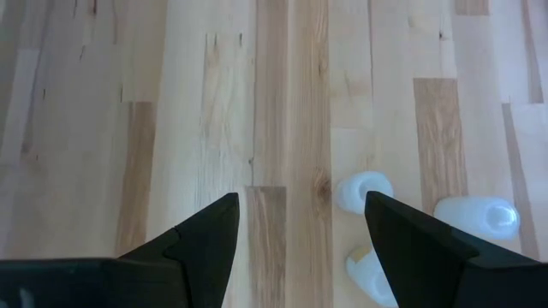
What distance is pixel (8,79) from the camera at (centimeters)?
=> 28.7 centimeters
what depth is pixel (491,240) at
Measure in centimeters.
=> 21.7 centimeters
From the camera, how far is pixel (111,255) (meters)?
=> 0.257 meters
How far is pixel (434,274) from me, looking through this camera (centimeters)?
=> 6.7 centimeters
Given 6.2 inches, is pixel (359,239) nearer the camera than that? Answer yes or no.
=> no
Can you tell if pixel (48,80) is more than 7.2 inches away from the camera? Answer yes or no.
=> yes
